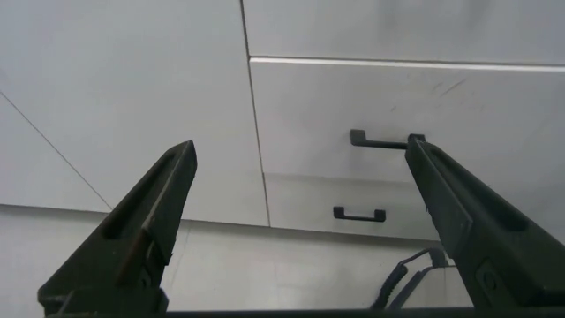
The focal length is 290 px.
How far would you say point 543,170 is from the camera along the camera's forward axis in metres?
0.438

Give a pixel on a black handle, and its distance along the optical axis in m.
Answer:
[384, 141], 0.401 m

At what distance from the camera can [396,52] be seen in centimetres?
31.3

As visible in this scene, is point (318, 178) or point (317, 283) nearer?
point (318, 178)

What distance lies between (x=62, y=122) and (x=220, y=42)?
1.000ft

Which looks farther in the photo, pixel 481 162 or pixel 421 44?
pixel 481 162

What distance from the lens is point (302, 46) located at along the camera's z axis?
314mm

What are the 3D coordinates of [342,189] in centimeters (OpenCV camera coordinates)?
(11.1, 4.5, 52.2)

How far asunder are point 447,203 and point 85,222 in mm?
947

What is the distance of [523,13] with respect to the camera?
0.270 metres

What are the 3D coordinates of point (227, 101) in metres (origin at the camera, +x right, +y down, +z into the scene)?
(-0.072, -0.084, 0.382)

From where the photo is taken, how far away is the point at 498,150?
0.412 m

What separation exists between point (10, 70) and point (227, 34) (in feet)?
0.976

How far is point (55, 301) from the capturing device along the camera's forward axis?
6.5 centimetres

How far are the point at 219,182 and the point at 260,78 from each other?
24.8 cm

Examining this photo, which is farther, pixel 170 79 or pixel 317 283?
pixel 317 283

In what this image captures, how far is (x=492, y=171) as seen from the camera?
45.1cm

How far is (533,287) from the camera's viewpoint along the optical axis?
6.6 cm
